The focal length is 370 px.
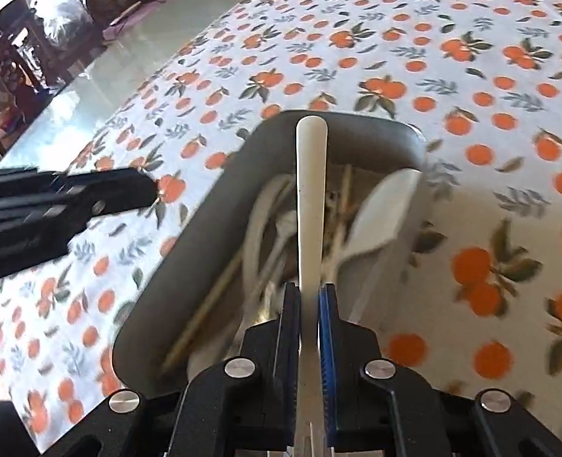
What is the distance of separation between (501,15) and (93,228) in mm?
526

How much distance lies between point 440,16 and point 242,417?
0.460m

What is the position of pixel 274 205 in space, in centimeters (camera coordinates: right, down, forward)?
(-0.4, -1.5, 25.3)

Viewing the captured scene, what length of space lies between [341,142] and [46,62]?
160.0cm

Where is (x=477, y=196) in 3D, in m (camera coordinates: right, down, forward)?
(0.132, -0.020, 0.225)

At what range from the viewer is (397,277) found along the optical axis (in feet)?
0.675

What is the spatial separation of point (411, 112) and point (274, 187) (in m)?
0.135

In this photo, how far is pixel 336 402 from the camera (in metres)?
0.075

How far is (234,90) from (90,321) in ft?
0.955

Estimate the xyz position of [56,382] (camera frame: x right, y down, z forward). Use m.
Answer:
(-0.195, 0.135, 0.259)

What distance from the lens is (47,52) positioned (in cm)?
125.7

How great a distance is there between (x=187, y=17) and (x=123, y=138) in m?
0.396

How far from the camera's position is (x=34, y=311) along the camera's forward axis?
318mm

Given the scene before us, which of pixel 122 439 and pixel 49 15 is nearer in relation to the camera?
pixel 122 439

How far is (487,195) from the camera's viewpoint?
0.222 m

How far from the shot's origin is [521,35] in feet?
0.984

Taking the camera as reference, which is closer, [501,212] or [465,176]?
[501,212]

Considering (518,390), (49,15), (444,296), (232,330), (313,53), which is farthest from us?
(49,15)

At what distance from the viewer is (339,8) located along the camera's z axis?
45.4 centimetres

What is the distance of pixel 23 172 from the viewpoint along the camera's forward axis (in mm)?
173

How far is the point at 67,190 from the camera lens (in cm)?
15.8

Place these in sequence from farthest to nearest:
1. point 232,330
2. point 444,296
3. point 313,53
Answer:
1. point 313,53
2. point 232,330
3. point 444,296
